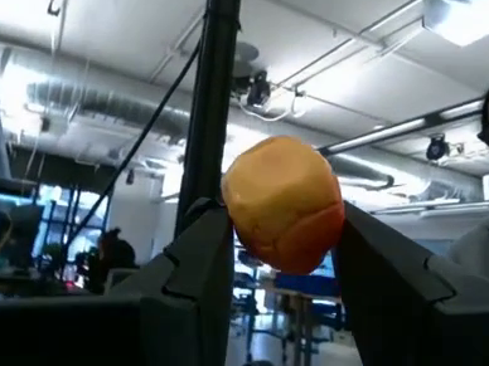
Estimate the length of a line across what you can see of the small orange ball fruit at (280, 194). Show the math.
Real span ≈ 3.2 cm
Edges: (256, 146), (316, 266)
Apparent span = √((316 − 256)² + (266 − 146)²) = 134 px
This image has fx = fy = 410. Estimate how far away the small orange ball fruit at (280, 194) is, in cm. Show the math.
Depth = focal length × real span / apparent span = 410 × 3.2 / 134 = 9.8 cm
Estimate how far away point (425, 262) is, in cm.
7.0
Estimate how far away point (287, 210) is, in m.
0.090
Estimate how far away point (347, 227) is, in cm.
9.2
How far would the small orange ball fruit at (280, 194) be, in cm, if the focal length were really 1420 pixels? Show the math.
Depth = focal length × real span / apparent span = 1420 × 3.2 / 134 = 33.9 cm
